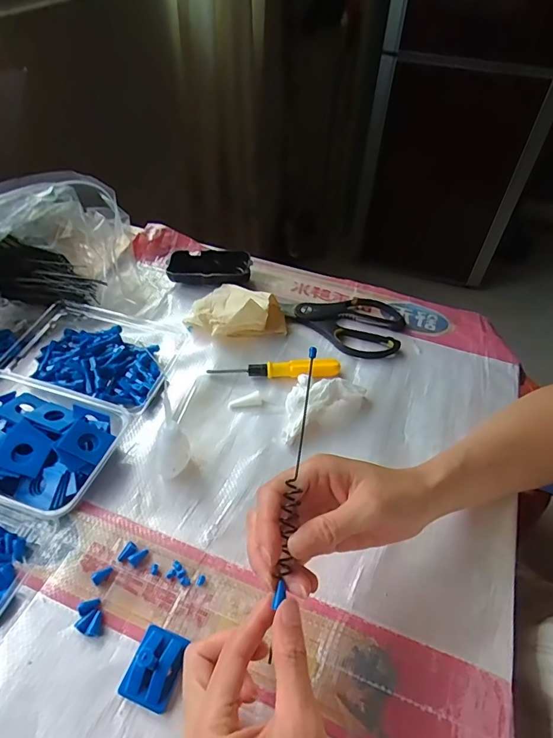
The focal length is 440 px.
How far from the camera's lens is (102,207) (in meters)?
0.586

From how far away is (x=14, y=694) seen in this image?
11.55 inches

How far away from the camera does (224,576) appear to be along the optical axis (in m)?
0.346

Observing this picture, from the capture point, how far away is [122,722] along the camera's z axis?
0.938 ft

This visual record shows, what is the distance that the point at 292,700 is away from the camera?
8.88 inches

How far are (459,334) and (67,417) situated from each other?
459 millimetres

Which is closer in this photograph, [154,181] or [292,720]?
[292,720]

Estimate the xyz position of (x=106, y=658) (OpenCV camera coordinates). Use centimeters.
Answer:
(-12.0, 20.5, 30.9)

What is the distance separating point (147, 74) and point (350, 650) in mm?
1435

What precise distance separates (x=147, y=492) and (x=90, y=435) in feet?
0.240

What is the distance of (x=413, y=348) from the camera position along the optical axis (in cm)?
52.4

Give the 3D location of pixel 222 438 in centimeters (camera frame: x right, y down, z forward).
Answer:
(-5.3, 6.8, 43.3)

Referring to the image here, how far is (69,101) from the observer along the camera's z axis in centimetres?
124.0

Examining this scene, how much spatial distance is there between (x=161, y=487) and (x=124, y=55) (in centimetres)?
128.0

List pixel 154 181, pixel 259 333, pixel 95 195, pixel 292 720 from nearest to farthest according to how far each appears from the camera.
1. pixel 292 720
2. pixel 259 333
3. pixel 95 195
4. pixel 154 181

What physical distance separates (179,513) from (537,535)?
1.043 meters

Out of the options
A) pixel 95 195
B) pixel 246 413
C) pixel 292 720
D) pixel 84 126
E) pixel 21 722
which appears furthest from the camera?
pixel 84 126

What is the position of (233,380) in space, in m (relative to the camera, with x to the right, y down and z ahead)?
(-0.048, 0.013, 0.483)

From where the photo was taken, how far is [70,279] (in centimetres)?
53.0

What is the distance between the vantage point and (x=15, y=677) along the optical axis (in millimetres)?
300

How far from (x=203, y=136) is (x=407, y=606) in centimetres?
144.1

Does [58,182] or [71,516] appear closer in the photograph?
[71,516]

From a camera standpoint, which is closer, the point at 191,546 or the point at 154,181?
the point at 191,546
